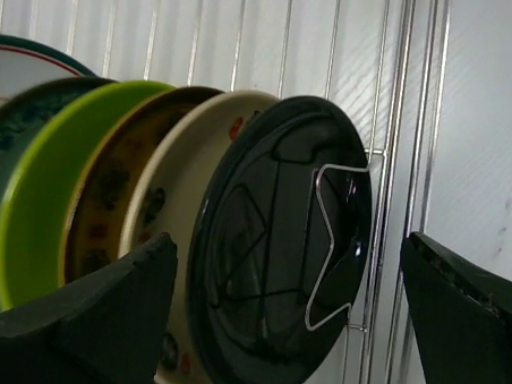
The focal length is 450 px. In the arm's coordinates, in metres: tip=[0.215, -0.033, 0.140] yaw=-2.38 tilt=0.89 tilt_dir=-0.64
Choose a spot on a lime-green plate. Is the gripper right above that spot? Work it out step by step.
Lime-green plate: pixel (32, 215)
Spot straight below the gripper: (321, 222)
Gap right in the image ≈ -0.104 m
Gap up in the image ≈ 0.008 m
Image right, in the arm's axes = (cos(yaw), sin(yaw)) = (cos(-2.38), sin(-2.38)) = (-0.724, -0.690)
Image up, in the arm's axes = (-sin(yaw), cos(yaw)) = (0.690, -0.724)
Move = gap right × image right + gap up × image up = -0.104 × (-0.724, -0.690) + 0.008 × (0.690, -0.724) = (0.081, 0.066) m
Target = tip + move = (0.215, -0.033) + (0.081, 0.066) = (0.296, 0.033) m
Distance to move = √(0.081² + 0.066²) = 0.104 m
Lined up (within 0.02 m)? 0.104 ≥ 0.02, so no
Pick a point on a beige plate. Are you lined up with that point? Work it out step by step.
Beige plate: pixel (176, 178)
Spot straight below the gripper: (321, 222)
Gap right in the image ≈ -0.054 m
Gap up in the image ≈ 0.023 m
Image right, in the arm's axes = (cos(yaw), sin(yaw)) = (cos(-2.38), sin(-2.38)) = (-0.724, -0.690)
Image up, in the arm's axes = (-sin(yaw), cos(yaw)) = (0.690, -0.724)
Move = gap right × image right + gap up × image up = -0.054 × (-0.724, -0.690) + 0.023 × (0.690, -0.724) = (0.055, 0.021) m
Target = tip + move = (0.215, -0.033) + (0.055, 0.021) = (0.270, -0.012) m
Distance to move = √(0.055² + 0.021²) = 0.059 m
Lined up (within 0.02 m)? 0.059 ≥ 0.02, so no
